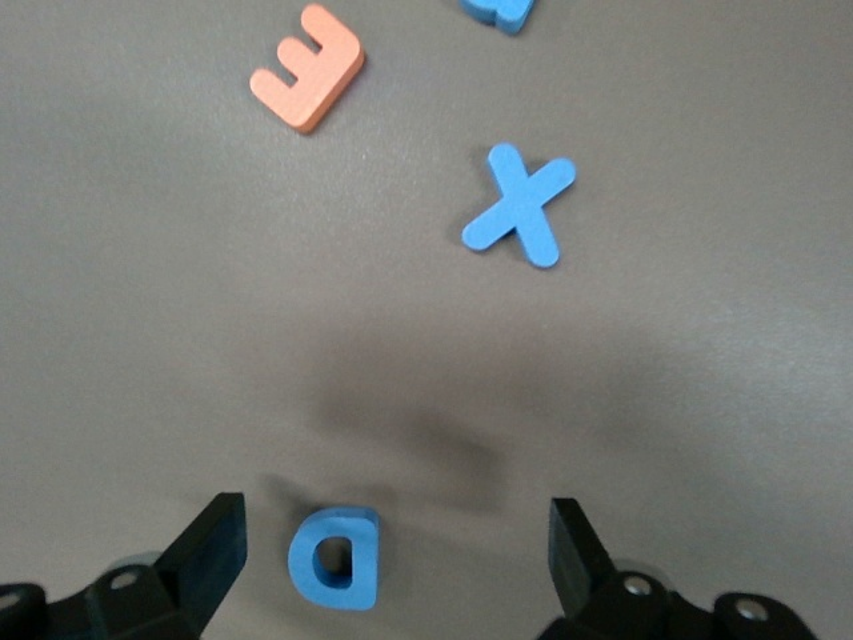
The width of the blue letter seen at (321, 587) is 2.9 cm.
